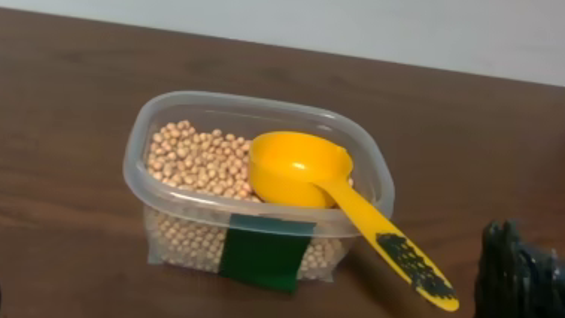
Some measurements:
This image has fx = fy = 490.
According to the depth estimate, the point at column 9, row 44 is 0.477 meters from the camera.
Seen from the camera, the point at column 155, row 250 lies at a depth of 0.291 meters.
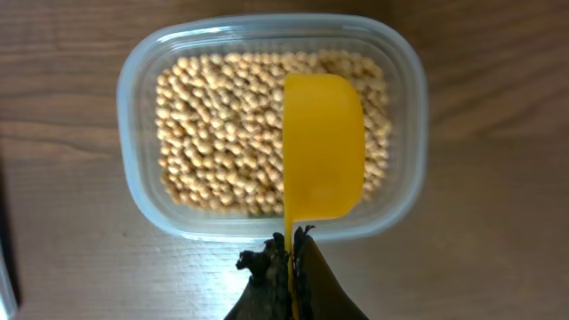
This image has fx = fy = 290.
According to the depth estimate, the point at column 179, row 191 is 0.172 meters from the camera.
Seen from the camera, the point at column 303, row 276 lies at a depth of 0.070 meters.
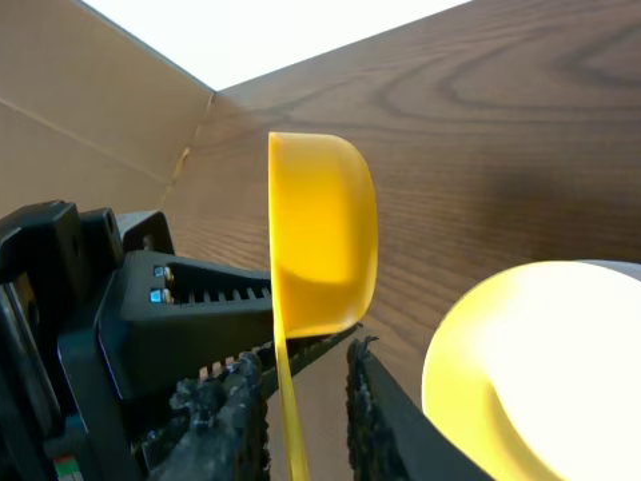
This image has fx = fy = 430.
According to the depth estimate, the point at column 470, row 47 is 0.418 meters from the camera.
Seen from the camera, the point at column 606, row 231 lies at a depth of 0.276 meters.
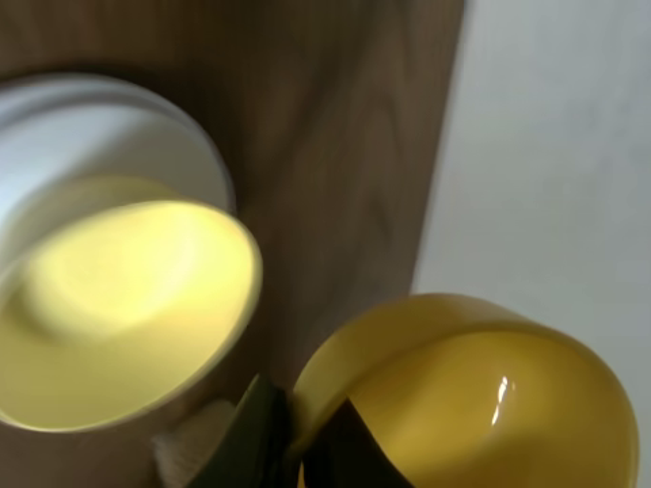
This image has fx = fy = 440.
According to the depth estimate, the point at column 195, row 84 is 0.229 meters from the camera.
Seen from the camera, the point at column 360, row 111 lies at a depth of 0.333 meters.
